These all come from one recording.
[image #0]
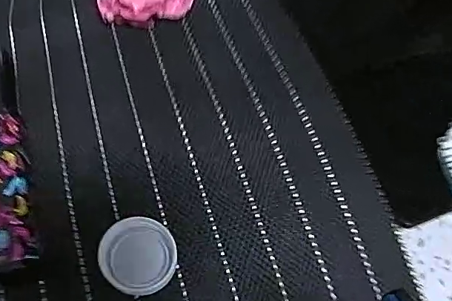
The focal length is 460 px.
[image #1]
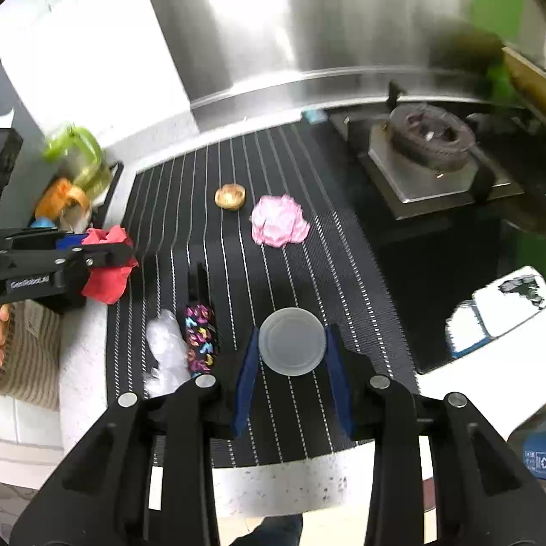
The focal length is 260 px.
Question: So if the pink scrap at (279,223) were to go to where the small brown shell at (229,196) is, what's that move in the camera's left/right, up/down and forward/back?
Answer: 59 mm left, then 41 mm up, then 53 mm forward

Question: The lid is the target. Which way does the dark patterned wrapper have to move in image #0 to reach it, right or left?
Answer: right

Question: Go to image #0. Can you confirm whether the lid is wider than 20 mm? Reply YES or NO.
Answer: YES

